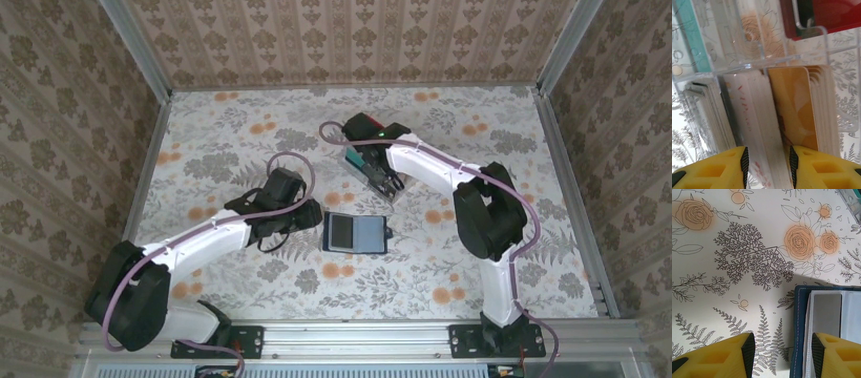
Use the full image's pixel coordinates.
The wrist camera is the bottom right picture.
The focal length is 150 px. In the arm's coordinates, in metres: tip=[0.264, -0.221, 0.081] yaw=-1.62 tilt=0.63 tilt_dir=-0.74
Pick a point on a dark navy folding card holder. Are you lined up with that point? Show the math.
Dark navy folding card holder: at (799, 319)
Going straight down, the gripper lands at: (755, 319)
Offset right in the picture ≈ 0.040 m
Offset up in the picture ≈ -0.001 m
Picture right, in the arm's axes = (cos(yaw), sin(yaw)) = (cos(-1.62), sin(-1.62)) = (-0.049, -0.999)
Picture up, in the arm's axes = (-sin(yaw), cos(yaw)) = (0.999, -0.049)
Move = offset right × picture right + offset up × picture up = 0.040 × (-0.049, -0.999) + (-0.001) × (0.999, -0.049) = (-0.003, -0.040) m
Target = tip + move = (0.264, -0.221) + (-0.003, -0.040) = (0.261, -0.261) m
Distance to move = √((-0.003)² + (-0.040)²) = 0.040 m
Lined up (within 0.02 m)? 0.040 ≥ 0.02, so no
